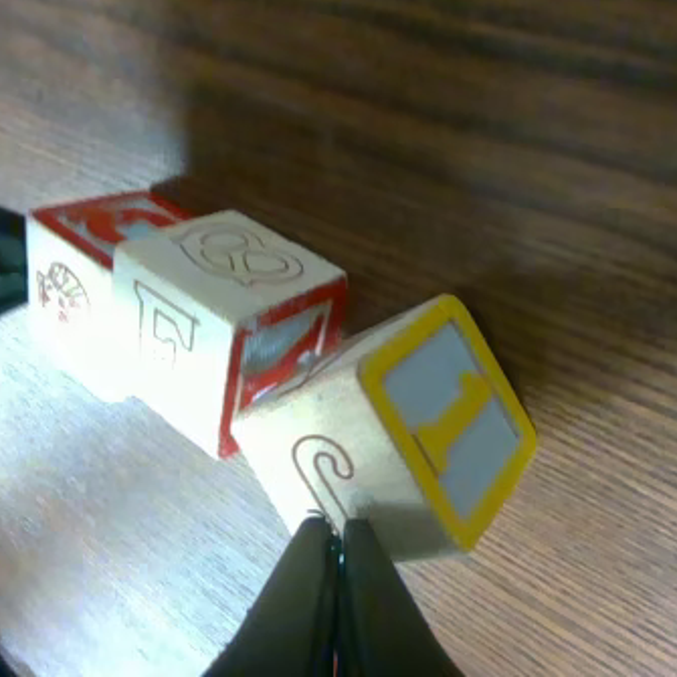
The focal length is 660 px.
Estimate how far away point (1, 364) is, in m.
0.23
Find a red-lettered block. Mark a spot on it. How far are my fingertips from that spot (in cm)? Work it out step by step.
Where the fingertips would meet: pixel (334, 552), depth ≈ 9.5 cm
Red-lettered block: pixel (79, 231), depth ≈ 12.9 cm
Forward = object depth − fingertip depth = 12.9 − 9.5 = 3.4 cm
Right of the fingertips ≈ -5.0 cm
Down from the fingertips ≈ -5.0 cm
Straight-line distance = √(forward² + right² + down²) = √(3.4² + (-5.0)² + (-5.0)²) = 7.8 cm
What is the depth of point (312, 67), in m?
0.11
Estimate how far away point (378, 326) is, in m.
0.12
